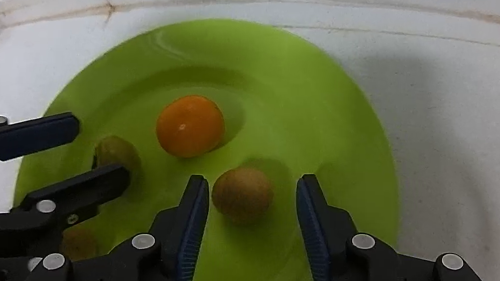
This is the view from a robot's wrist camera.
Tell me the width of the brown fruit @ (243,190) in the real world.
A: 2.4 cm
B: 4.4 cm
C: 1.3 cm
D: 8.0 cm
A
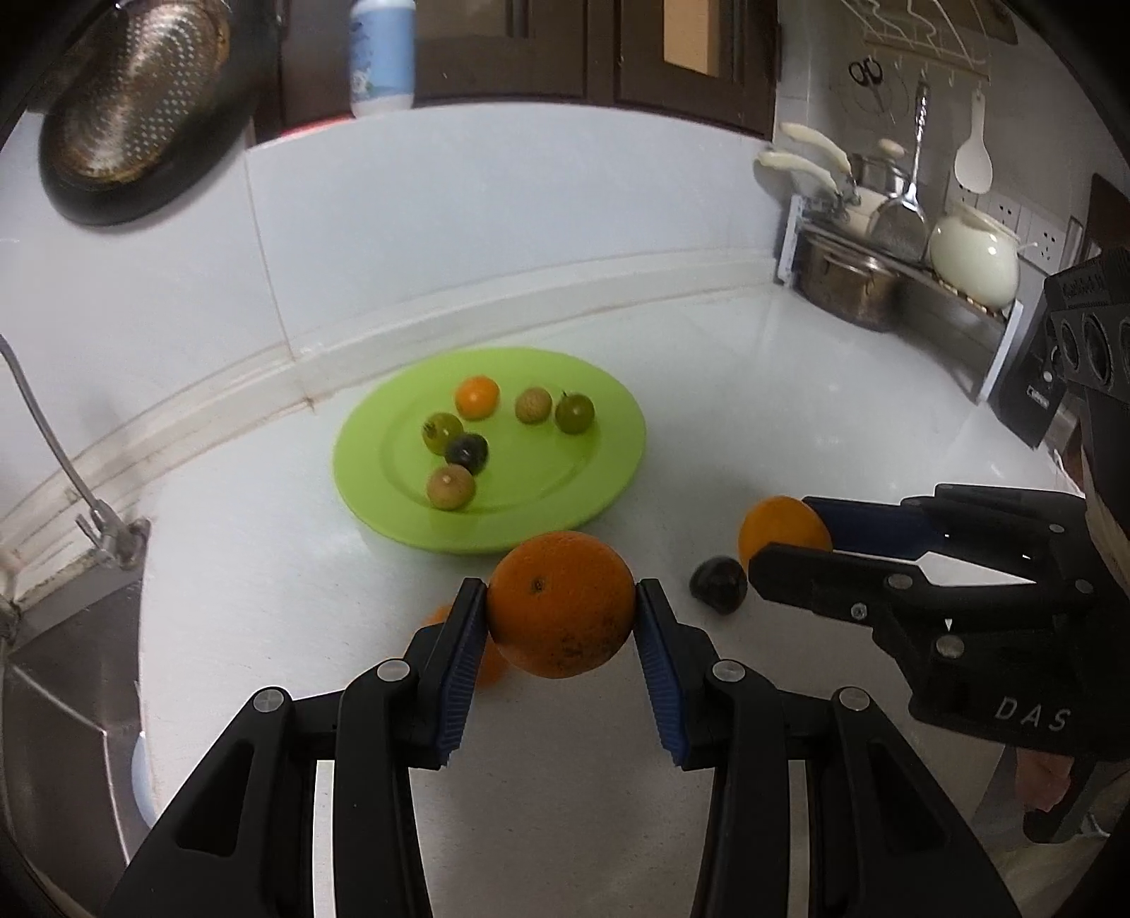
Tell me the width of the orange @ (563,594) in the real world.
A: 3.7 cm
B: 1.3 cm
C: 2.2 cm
A
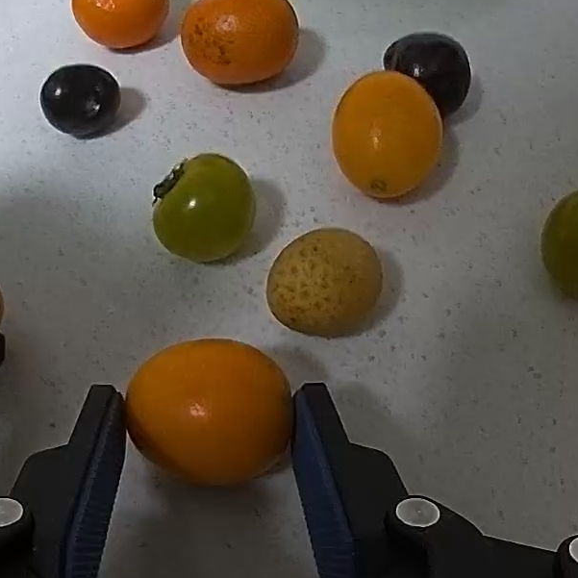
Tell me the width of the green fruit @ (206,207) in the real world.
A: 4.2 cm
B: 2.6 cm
B
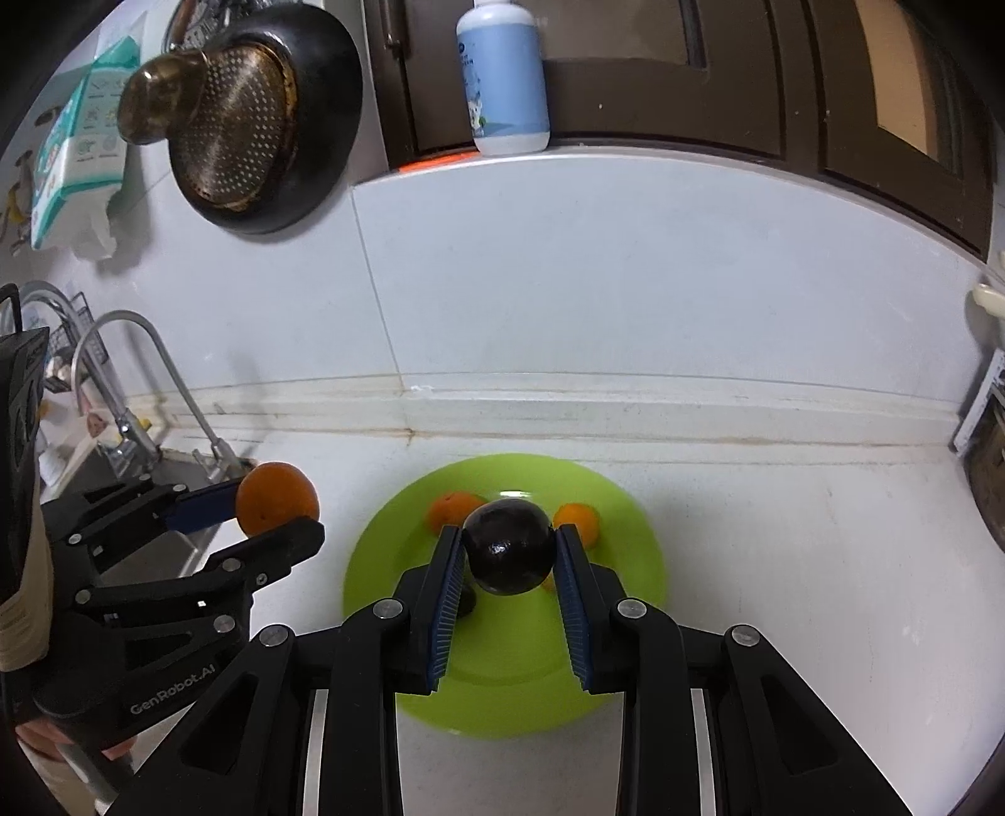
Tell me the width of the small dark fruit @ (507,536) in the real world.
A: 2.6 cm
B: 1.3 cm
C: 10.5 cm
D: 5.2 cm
A
